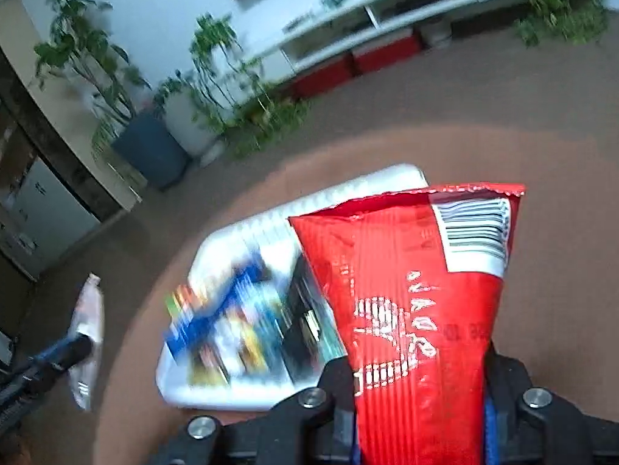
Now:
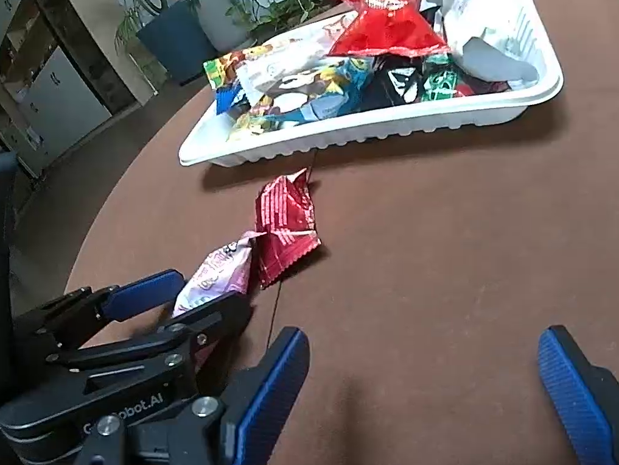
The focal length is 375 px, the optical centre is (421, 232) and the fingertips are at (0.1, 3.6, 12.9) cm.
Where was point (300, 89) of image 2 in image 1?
[231, 350]
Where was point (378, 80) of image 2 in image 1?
[296, 325]
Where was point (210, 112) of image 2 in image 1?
[166, 349]
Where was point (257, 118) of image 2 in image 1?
[207, 362]
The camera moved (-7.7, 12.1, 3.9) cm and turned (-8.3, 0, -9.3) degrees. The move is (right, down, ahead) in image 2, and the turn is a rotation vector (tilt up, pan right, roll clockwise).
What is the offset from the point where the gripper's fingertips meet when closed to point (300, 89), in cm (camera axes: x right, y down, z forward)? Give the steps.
Match in image 1: (231, 350)
Lens distortion: too large to triangulate
Depth by eye ≈ 22.2 cm
Right of the camera ≈ -7.8 cm
Down from the camera ≈ -9.3 cm
Offset = (right, down, depth) - fingertips = (-7.8, -9.3, 22.2) - (0.1, 3.6, 12.9) = (-7.9, -12.9, 9.3) cm
Between the fingers? no
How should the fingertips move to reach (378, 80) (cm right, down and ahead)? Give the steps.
Match in image 1: (296, 325)
Lens distortion: too large to triangulate
Depth by eye ≈ 21.4 cm
Right of the camera ≈ -2.6 cm
Down from the camera ≈ -9.2 cm
Offset = (right, down, depth) - fingertips = (-2.6, -9.2, 21.4) - (0.1, 3.6, 12.9) = (-2.7, -12.8, 8.5) cm
Between the fingers? no
